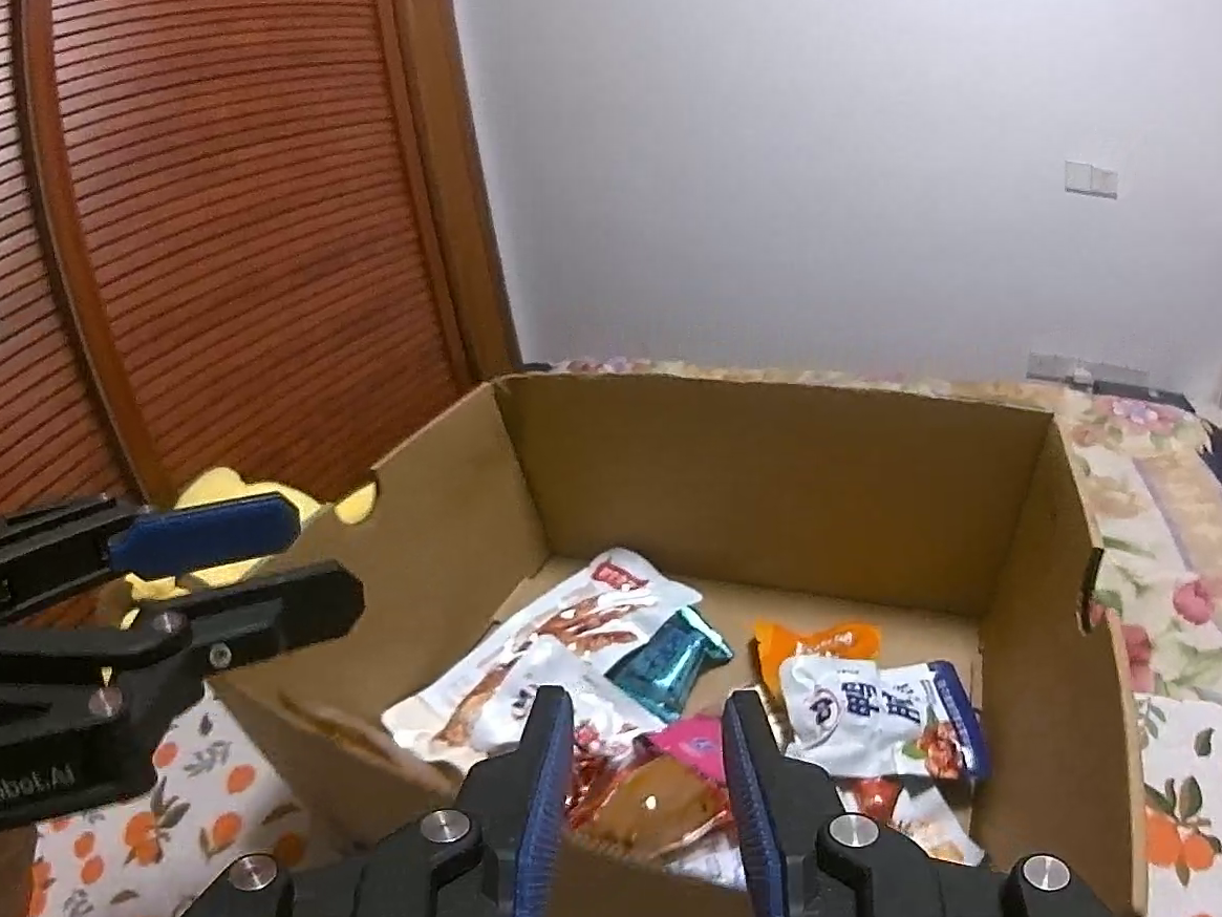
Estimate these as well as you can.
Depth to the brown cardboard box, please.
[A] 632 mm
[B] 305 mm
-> [B] 305 mm
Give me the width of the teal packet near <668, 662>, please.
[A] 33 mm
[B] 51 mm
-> [A] 33 mm
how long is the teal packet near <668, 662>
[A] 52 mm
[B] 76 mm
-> [A] 52 mm
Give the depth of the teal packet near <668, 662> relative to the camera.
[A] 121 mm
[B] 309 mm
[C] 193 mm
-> [B] 309 mm
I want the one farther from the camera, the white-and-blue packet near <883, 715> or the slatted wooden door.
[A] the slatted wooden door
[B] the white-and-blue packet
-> [A] the slatted wooden door
